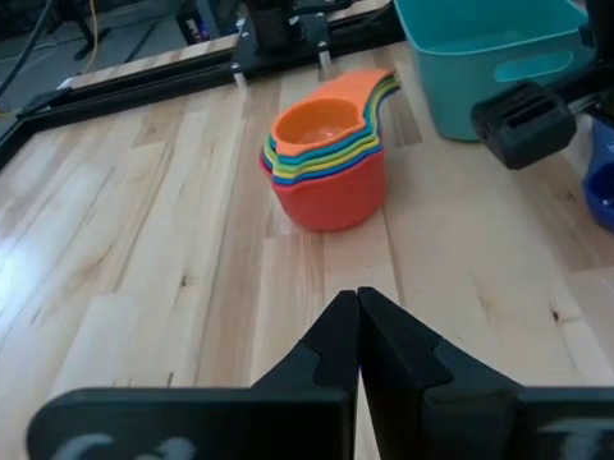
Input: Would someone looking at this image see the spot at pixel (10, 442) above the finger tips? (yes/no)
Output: no
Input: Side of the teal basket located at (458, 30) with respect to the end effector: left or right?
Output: right
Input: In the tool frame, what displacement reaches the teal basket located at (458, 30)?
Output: right by 13.7 cm; up by 11.0 cm; forward by 38.0 cm
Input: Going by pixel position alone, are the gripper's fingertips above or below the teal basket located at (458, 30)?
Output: below
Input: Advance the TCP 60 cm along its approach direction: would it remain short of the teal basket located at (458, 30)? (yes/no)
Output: no
